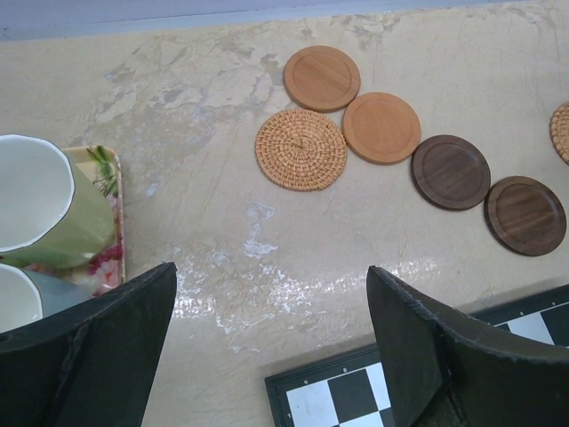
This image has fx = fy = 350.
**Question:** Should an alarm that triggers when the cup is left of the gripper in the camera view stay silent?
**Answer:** No

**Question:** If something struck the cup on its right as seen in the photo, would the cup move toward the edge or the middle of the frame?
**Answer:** The edge

